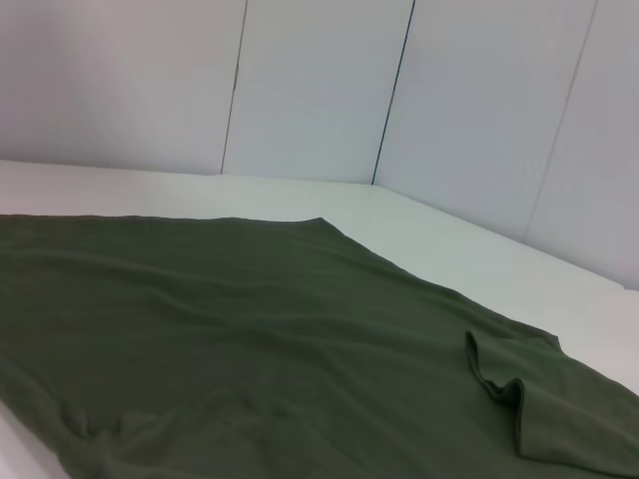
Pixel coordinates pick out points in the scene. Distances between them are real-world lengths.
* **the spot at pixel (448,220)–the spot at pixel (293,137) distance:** 343 millimetres
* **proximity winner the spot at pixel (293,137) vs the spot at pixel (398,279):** the spot at pixel (398,279)
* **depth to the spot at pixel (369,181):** 1374 millimetres
